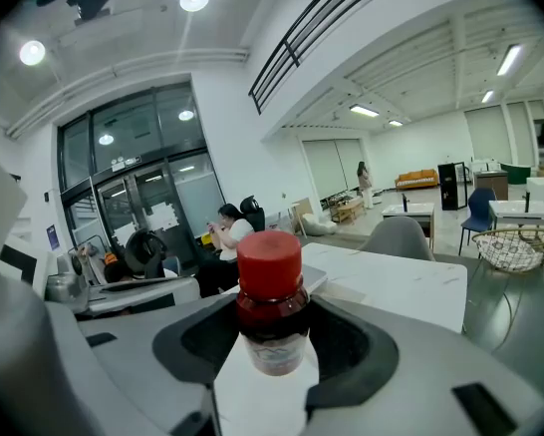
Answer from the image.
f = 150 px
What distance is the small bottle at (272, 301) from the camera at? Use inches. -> Depth: 2.4 inches.
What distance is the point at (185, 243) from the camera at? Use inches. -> Depth: 110.3 inches.
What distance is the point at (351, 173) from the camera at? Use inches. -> Depth: 187.2 inches.
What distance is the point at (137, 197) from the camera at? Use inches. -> Depth: 93.0 inches.
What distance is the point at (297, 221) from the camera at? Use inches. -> Depth: 133.5 inches.
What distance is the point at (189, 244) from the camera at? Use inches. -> Depth: 111.7 inches.
